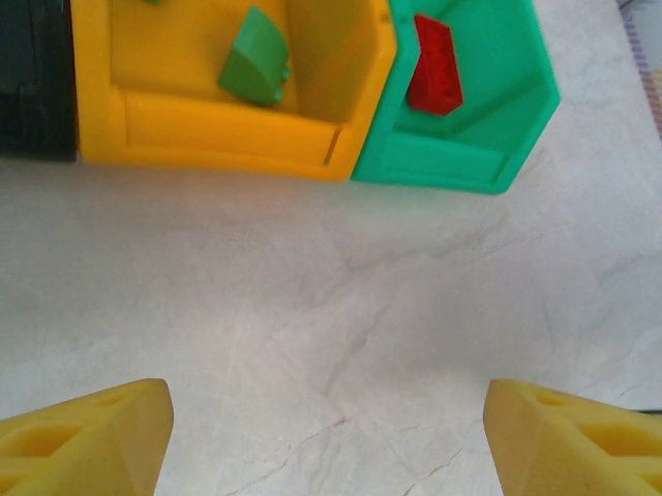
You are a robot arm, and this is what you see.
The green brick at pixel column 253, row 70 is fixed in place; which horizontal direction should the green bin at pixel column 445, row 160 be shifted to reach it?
Left
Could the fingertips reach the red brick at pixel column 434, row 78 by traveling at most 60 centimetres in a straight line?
Yes
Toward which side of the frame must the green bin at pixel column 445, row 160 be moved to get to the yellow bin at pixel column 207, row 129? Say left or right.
Left
